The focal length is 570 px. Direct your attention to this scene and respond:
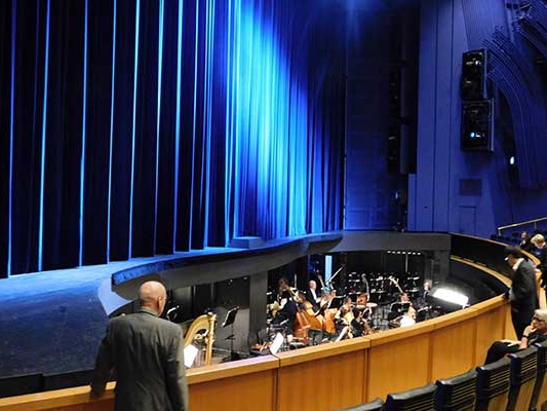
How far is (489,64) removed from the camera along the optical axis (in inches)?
695

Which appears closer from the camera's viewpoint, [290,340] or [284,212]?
[290,340]

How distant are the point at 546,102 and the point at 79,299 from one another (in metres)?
16.2

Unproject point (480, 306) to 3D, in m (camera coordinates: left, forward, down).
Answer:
(-1.97, 5.39, 0.96)

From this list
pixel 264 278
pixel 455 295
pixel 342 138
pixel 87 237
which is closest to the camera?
pixel 87 237

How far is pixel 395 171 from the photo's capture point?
65.7 feet

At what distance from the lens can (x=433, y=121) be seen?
62.4 feet

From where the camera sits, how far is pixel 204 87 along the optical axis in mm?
11136

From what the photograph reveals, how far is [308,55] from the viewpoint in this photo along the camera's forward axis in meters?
17.2

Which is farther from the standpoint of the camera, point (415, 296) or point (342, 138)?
point (342, 138)

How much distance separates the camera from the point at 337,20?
1959 centimetres

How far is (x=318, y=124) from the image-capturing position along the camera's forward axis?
59.3ft

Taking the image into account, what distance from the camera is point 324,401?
3.69 metres

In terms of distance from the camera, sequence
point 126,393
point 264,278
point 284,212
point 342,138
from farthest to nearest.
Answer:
1. point 342,138
2. point 284,212
3. point 264,278
4. point 126,393

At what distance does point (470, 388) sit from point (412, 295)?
43.1 feet

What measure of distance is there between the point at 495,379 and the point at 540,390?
848mm

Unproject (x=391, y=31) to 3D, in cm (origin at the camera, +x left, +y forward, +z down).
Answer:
(-423, 2036, -623)

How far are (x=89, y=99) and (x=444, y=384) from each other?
21.7 feet

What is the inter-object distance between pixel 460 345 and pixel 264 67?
10217 mm

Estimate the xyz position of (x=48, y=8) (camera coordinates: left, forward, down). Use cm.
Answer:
(294, 747, -257)

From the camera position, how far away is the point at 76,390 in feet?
9.07

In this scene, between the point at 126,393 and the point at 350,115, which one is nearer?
the point at 126,393

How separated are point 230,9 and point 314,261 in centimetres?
924
